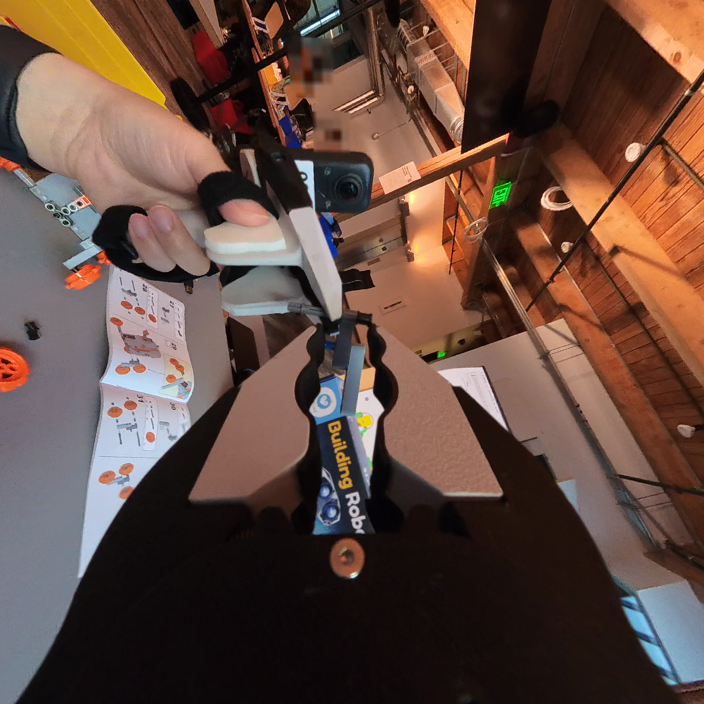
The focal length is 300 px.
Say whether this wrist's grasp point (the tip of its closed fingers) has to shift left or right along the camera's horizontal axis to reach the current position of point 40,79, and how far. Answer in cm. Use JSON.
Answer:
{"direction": "left", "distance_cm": 15.2}

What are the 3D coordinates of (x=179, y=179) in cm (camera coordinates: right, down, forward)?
(-10.1, -10.1, 17.3)

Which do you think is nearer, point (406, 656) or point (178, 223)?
point (406, 656)

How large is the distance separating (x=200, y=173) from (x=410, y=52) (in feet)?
19.813

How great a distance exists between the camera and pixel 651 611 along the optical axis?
9.669 feet

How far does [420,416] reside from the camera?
0.083 meters

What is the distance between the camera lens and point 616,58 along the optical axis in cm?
239.3

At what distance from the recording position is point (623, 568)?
3.408m

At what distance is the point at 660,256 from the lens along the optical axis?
101.32 inches

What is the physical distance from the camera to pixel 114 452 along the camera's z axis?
32.0cm

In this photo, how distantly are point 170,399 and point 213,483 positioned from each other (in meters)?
0.421

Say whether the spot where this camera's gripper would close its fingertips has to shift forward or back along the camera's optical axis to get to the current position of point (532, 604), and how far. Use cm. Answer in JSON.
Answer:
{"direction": "back", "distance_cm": 10.8}

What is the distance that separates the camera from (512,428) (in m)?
4.088

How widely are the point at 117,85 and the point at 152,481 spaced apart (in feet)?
0.694

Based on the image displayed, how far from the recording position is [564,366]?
425.3cm

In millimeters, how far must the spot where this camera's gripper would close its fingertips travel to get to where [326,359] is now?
559

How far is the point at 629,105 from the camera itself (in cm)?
243.0

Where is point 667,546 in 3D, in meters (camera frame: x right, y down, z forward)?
(3.723, 2.294, 3.489)

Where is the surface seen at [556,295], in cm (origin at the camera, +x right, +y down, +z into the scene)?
(271.9, -74.9, 392.9)

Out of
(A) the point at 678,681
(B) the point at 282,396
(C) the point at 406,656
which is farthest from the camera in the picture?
(A) the point at 678,681

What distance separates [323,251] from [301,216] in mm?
23

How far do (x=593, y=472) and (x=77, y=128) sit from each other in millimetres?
5187

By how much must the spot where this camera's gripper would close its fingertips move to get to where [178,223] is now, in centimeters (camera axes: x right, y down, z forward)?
(-10.2, -6.3, 2.2)

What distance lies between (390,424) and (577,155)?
13.883 ft

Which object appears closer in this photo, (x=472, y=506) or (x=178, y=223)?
(x=472, y=506)

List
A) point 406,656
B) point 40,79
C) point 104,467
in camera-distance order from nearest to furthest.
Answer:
point 406,656, point 40,79, point 104,467

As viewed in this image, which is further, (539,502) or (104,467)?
(104,467)
